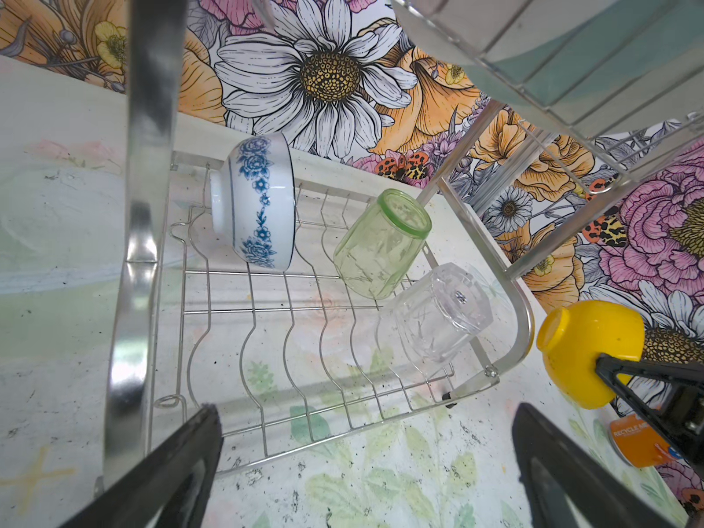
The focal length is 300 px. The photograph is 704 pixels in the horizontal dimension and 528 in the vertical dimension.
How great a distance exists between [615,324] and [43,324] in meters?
0.480

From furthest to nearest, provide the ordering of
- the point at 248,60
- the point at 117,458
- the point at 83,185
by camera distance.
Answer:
the point at 248,60, the point at 83,185, the point at 117,458

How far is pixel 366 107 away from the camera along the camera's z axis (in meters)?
0.565

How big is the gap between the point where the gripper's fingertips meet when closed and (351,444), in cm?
21.8

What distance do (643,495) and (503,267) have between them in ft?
1.489

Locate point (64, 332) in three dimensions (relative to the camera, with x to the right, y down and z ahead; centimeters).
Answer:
(-21.2, 4.7, 23.4)

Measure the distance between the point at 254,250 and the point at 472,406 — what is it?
0.329 meters

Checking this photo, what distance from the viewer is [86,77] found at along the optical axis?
422mm

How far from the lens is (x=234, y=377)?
27.0 centimetres

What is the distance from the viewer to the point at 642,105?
0.418 feet

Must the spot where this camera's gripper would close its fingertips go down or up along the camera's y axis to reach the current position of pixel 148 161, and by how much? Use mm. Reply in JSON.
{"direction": "up", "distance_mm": 79}

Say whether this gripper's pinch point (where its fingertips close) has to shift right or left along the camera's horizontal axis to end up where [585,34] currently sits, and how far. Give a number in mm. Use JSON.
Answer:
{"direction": "right", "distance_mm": 76}

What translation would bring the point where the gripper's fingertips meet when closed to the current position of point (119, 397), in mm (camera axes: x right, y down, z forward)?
(-87, -3, 17)

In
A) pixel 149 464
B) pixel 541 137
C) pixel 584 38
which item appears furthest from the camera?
pixel 541 137

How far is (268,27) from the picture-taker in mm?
431

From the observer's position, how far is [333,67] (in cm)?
49.6

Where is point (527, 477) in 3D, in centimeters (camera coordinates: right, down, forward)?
(5.4, 6.1, 9.0)

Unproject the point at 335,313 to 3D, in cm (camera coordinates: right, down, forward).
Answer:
(-1.9, 5.6, 36.7)

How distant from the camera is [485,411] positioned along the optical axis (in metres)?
0.389

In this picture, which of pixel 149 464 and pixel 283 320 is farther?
pixel 283 320

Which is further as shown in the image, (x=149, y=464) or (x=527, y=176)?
(x=527, y=176)

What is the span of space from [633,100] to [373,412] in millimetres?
303

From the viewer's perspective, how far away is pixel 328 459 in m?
0.266

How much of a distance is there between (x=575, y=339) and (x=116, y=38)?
645mm

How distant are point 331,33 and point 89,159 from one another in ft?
1.192

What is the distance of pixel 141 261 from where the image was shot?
0.132 metres

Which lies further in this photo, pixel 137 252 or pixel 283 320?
pixel 283 320
